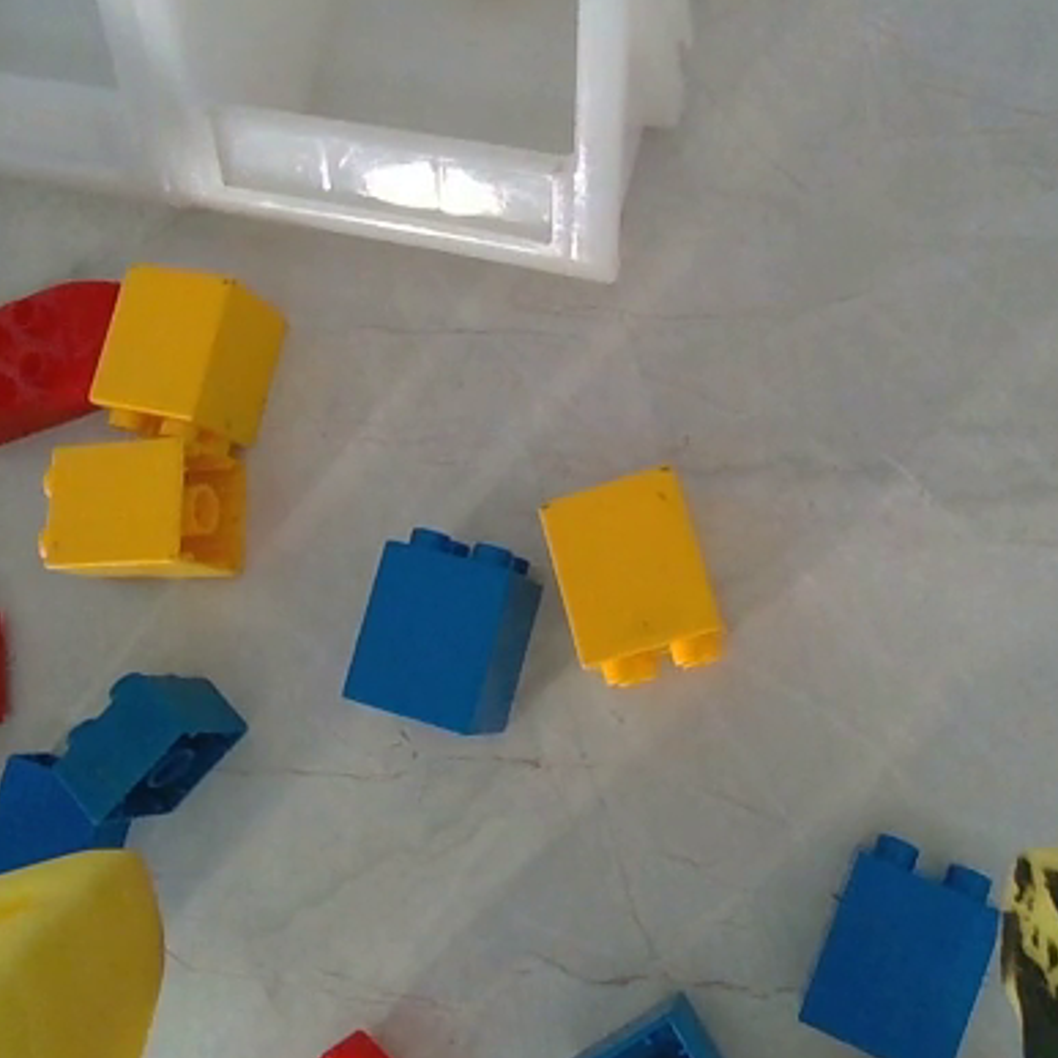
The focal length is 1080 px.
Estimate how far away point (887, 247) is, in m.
0.27
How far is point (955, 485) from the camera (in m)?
0.26
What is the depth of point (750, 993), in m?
0.24
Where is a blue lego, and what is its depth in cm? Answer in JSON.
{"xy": [903, 936], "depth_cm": 22.6}
